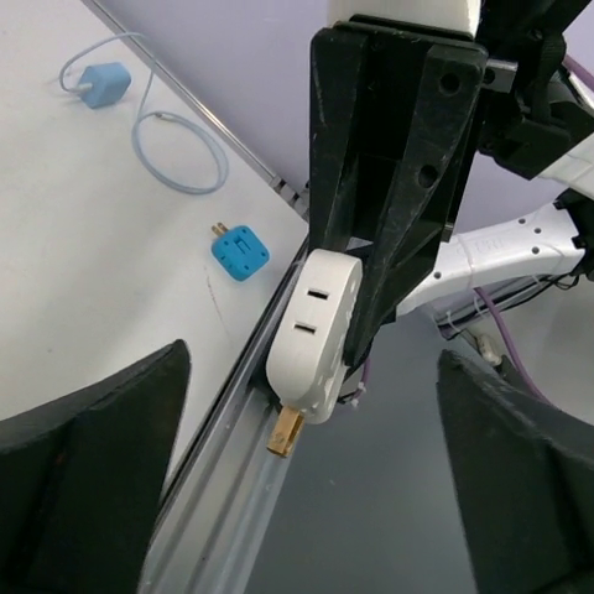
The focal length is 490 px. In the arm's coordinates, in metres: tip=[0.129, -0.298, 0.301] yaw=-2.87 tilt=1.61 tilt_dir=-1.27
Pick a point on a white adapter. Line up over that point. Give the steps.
White adapter: at (313, 324)
Where the gripper would land: (311, 358)
Offset right in the image: about -0.001 m
Offset up in the image: about 0.012 m
Image right, in the arm's axes = (cos(yaw), sin(yaw)) = (cos(-2.87), sin(-2.87)) = (-0.963, -0.268)
Image up, in the arm's axes = (-sin(yaw), cos(yaw)) = (0.268, -0.963)
Move = offset right * image right + offset up * image up = -0.001 * (-0.963, -0.268) + 0.012 * (0.268, -0.963) = (0.004, -0.011) m
Goal = tip + move = (0.129, -0.298) + (0.004, -0.011) = (0.133, -0.309) m
Length of the move = sqrt(0.004^2 + (-0.011)^2) = 0.012 m
Already lined up (within 0.02 m)? 0.012 < 0.02, so yes
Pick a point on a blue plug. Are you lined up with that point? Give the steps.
Blue plug: at (239, 253)
Where the gripper would land: (311, 358)
Offset right in the image: about 0.093 m, ignoring height (the point only appears left of the landing spot because of the viewpoint)
Offset up in the image: about 0.332 m
Image right, in the arm's axes = (cos(yaw), sin(yaw)) = (cos(-2.87), sin(-2.87)) = (-0.963, -0.268)
Image up, in the arm's axes = (-sin(yaw), cos(yaw)) = (0.268, -0.963)
Move = offset right * image right + offset up * image up = 0.093 * (-0.963, -0.268) + 0.332 * (0.268, -0.963) = (-0.001, -0.345) m
Goal = tip + move = (0.129, -0.298) + (-0.001, -0.345) = (0.128, -0.643) m
Length of the move = sqrt((-0.001)^2 + (-0.345)^2) = 0.345 m
Lined up (within 0.02 m)? 0.345 >= 0.02, so no
